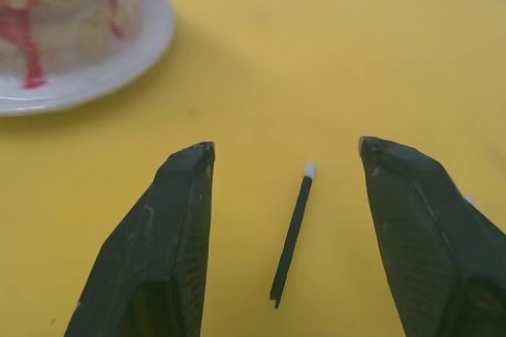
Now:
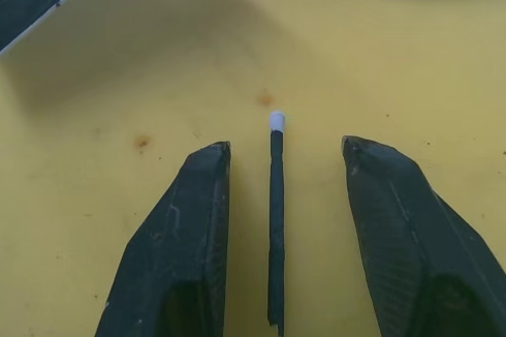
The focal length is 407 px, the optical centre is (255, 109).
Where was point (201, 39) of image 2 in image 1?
out of view
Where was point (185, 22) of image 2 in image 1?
out of view
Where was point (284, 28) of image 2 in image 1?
out of view
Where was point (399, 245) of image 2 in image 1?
on the gripper
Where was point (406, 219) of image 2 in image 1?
on the gripper
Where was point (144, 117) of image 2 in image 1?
out of view
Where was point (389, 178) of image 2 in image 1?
on the gripper
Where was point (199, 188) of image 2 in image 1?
on the gripper
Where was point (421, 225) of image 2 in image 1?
on the gripper
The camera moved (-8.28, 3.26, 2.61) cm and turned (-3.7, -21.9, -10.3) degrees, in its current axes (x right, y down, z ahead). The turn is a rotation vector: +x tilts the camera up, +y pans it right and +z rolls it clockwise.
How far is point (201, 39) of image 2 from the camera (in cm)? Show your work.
Match in image 1: out of view, so can't triangulate
Estimated depth: about 13.8 cm
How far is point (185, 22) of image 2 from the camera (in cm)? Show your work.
Match in image 1: out of view, so can't triangulate
Estimated depth: about 14.3 cm
